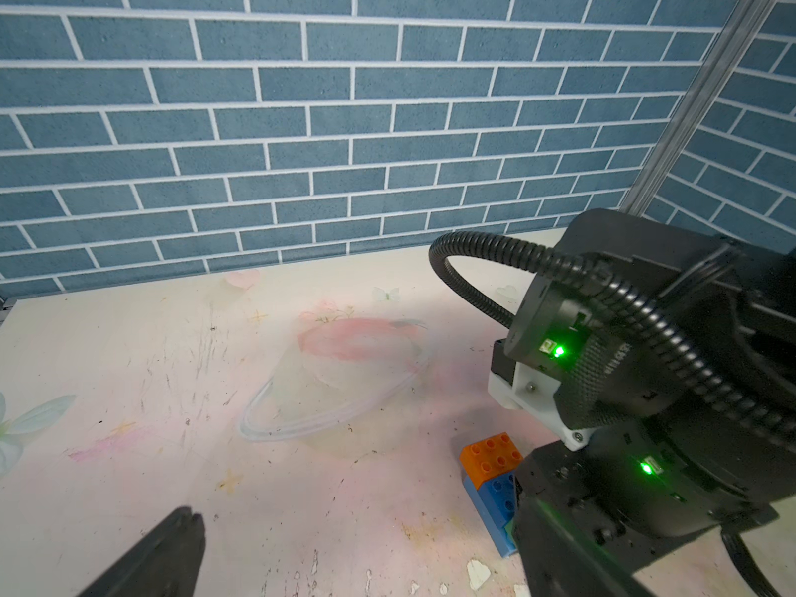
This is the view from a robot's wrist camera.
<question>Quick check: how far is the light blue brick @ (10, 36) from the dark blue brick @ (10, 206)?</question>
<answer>187 millimeters</answer>
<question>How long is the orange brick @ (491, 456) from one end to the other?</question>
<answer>50 millimeters</answer>
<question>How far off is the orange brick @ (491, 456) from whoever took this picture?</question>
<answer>298 millimeters</answer>
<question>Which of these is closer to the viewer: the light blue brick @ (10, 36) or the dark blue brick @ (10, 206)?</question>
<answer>the light blue brick</answer>
